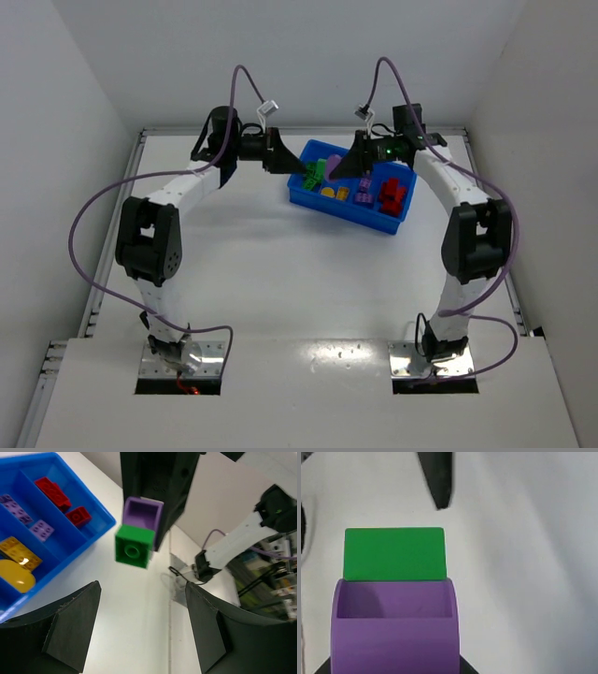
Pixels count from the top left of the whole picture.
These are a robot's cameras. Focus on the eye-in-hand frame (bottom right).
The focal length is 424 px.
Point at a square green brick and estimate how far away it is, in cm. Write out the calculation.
Pixel: (394, 554)
Endpoints: (344, 554), (445, 554)
Size in pixels = 445 - 344 = 101 px
Real size ≈ 3.1 cm
Depth = focal length × real size / size in pixels = 424 × 3.1 / 101 = 13.0 cm
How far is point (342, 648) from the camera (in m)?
0.105
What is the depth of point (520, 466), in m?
0.455
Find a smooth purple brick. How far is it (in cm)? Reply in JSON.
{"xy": [395, 645], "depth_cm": 10.5}
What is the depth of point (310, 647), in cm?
58.3
